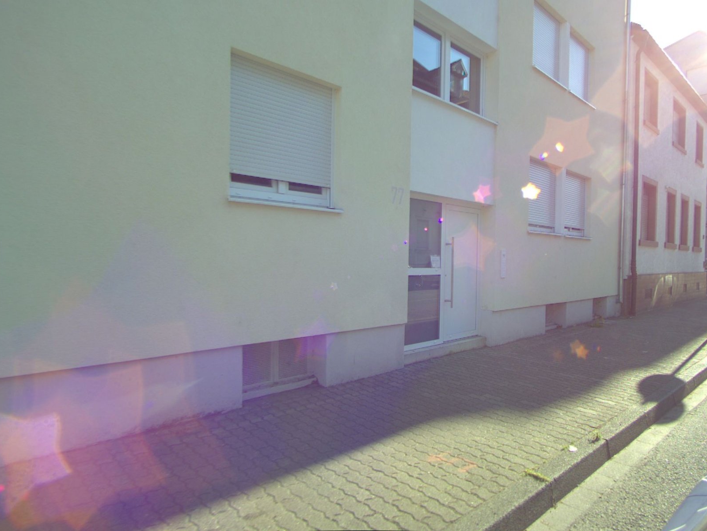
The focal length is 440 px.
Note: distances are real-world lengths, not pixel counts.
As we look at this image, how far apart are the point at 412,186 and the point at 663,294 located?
1122 centimetres

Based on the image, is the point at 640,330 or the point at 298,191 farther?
the point at 640,330

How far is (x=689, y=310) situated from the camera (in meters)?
12.2

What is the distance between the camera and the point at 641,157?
11238 millimetres

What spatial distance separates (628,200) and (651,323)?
3092mm

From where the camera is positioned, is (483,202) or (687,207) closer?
(483,202)

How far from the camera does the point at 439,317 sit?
631 centimetres

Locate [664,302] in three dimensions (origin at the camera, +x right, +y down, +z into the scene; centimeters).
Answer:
(930, 107, 1289)

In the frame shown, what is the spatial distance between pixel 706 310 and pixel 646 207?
3299 millimetres

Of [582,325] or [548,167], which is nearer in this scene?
[548,167]

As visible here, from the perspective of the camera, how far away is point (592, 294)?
957cm

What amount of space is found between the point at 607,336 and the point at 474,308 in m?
2.85

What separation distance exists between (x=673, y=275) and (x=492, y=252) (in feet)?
33.3

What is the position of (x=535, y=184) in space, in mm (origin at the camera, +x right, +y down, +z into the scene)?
(3333, -1424, 7924)

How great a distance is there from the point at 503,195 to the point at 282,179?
4.09 metres

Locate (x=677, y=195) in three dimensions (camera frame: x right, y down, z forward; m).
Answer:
(10.52, -2.18, 13.93)

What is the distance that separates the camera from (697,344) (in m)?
7.25

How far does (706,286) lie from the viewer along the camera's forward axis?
16724 millimetres

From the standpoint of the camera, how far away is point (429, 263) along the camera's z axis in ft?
20.1

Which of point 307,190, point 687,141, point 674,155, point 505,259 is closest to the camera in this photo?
point 307,190

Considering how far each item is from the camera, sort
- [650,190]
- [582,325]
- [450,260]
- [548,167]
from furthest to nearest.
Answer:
1. [650,190]
2. [582,325]
3. [548,167]
4. [450,260]

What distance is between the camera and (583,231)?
31.2ft

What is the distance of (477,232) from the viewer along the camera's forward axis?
695 cm
